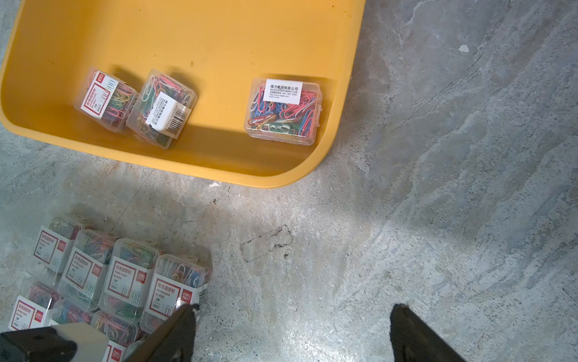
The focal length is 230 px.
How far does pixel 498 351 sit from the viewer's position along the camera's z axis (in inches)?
7.07

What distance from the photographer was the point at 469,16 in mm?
220

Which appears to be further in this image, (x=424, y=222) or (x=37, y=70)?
(x=37, y=70)

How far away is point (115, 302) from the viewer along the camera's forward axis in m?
0.230

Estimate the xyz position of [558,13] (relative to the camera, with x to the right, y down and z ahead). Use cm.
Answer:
(23.8, -13.8, 20.5)

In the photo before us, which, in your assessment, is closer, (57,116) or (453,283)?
(453,283)

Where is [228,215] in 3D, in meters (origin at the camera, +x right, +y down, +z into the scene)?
(-0.064, 0.034, 0.242)

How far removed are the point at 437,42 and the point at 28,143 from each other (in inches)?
19.93

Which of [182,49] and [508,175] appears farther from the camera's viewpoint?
[182,49]

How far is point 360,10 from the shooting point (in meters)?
0.165

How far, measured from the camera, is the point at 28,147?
30.9 centimetres

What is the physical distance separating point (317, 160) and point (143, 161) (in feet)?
0.463

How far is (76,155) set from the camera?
0.957 feet

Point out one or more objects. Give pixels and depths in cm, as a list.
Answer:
- storage box [183, 21]: 28.6 cm

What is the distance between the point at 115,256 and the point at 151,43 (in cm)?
23.9

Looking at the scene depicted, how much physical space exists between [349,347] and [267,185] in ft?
0.517

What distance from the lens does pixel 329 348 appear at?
0.205 metres

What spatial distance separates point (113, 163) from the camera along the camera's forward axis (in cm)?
27.9
